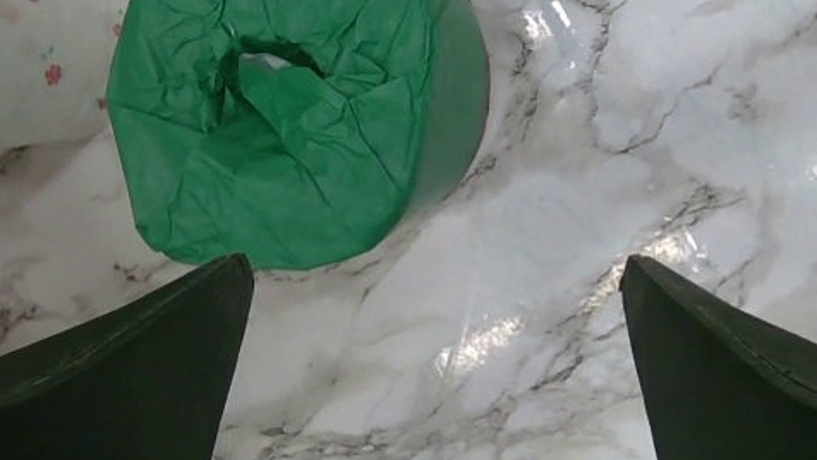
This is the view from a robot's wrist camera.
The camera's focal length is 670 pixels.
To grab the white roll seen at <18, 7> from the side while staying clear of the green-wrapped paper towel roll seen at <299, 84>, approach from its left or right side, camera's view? Left.
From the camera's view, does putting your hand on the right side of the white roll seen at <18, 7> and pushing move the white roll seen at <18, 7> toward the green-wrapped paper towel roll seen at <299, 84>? No.
